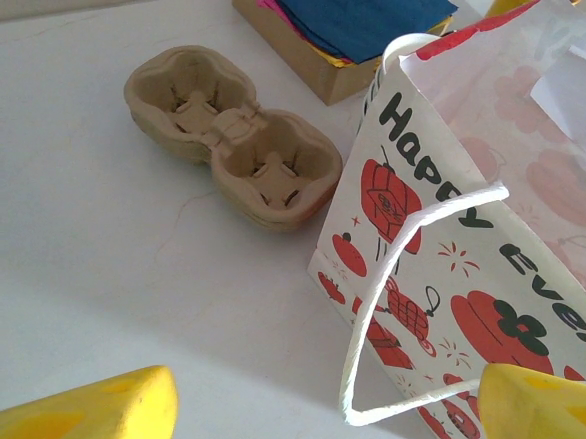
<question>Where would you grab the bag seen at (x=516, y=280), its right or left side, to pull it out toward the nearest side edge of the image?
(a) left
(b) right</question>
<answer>(b)</answer>
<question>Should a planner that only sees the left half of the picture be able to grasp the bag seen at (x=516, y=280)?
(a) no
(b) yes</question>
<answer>(a)</answer>
